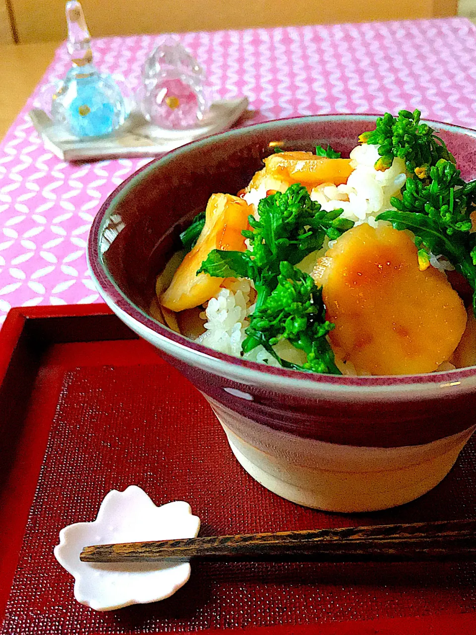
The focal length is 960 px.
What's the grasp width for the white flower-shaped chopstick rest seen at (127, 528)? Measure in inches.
1.8 inches
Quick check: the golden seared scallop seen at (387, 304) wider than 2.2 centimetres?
Yep.
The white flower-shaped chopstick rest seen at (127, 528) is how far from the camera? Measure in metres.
It's roughly 0.324 metres from the lens.
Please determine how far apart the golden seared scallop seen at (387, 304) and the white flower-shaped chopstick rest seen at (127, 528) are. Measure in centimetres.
About 11.7 centimetres, straight-line.
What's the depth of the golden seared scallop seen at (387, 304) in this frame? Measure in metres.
Close to 0.288 metres.
